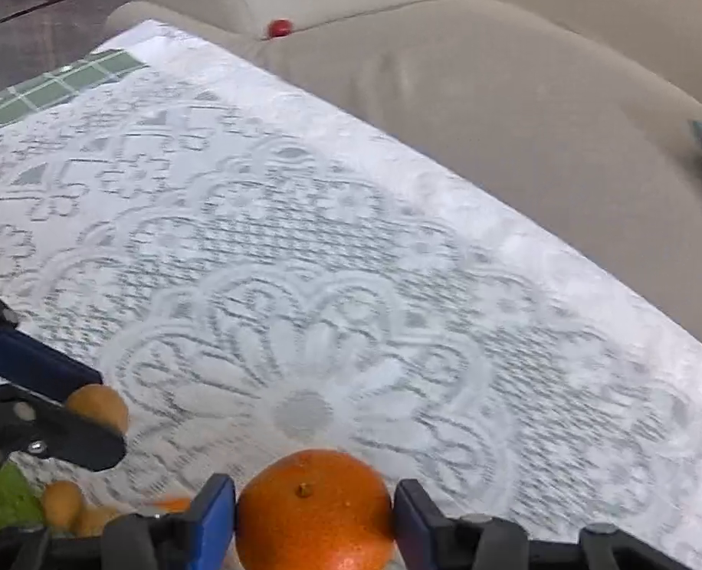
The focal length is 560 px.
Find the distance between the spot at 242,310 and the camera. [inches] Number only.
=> 14.7
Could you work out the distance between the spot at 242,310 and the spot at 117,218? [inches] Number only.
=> 5.4
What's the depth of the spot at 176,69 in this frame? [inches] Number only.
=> 23.9
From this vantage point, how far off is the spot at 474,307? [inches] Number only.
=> 16.0
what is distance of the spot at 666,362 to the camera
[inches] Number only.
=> 15.8
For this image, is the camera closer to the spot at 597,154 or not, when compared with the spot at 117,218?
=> no
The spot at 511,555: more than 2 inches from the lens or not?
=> yes
